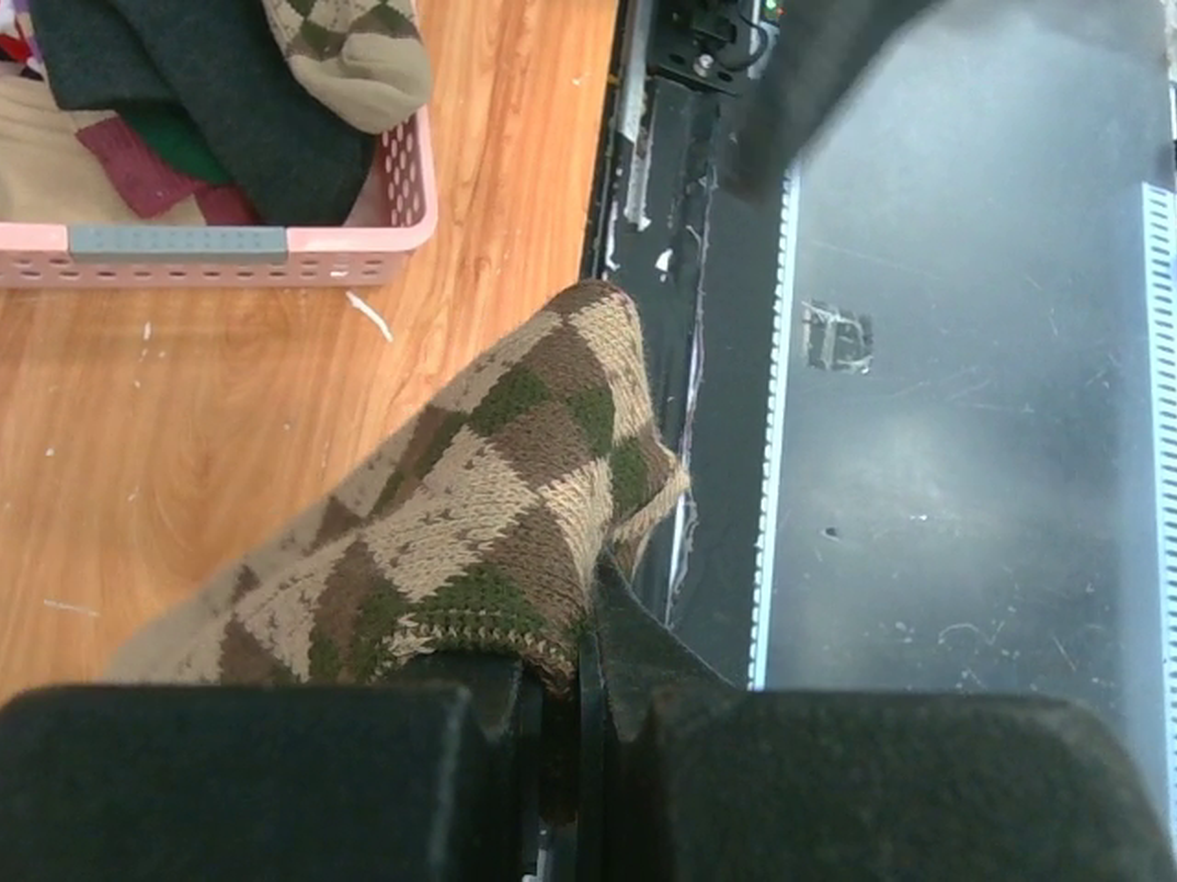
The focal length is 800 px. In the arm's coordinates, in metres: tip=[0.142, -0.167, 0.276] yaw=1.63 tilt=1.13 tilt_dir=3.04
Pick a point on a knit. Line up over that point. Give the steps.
Knit: at (528, 478)
Going straight down, the gripper lands at: (405, 598)
Offset right in the image ≈ -0.021 m (as if seen from straight overhead; perspective puts the point's pixel right of the landing spot)
Offset up in the image ≈ 0.003 m
Image right, in the arm's axes = (cos(yaw), sin(yaw)) = (cos(1.63), sin(1.63)) = (-0.059, 0.998)
Image up, in the arm's axes = (-sin(yaw), cos(yaw)) = (-0.998, -0.059)
Move = offset right · image right + offset up · image up = -0.021 · (-0.059, 0.998) + 0.003 · (-0.998, -0.059) = (-0.002, -0.021) m
Goal = tip + move = (0.142, -0.167) + (-0.002, -0.021) = (0.140, -0.188) m
Length of the move = √((-0.002)² + (-0.021)²) = 0.021 m
Lined up before the move (within 0.02 m)? 0.021 ≥ 0.02, so no
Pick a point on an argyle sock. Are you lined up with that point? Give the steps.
Argyle sock: at (350, 41)
Going straight down, the gripper lands at: (405, 598)
Offset right in the image ≈ -0.050 m
Offset up in the image ≈ 0.227 m
Image right, in the arm's axes = (cos(yaw), sin(yaw)) = (cos(1.63), sin(1.63)) = (-0.059, 0.998)
Image up, in the arm's axes = (-sin(yaw), cos(yaw)) = (-0.998, -0.059)
Move = offset right · image right + offset up · image up = -0.050 · (-0.059, 0.998) + 0.227 · (-0.998, -0.059) = (-0.224, -0.063) m
Goal = tip + move = (0.142, -0.167) + (-0.224, -0.063) = (-0.082, -0.230) m
Length of the move = √((-0.224)² + (-0.063)²) = 0.233 m
Lined up (within 0.02 m)? 0.233 ≥ 0.02, so no
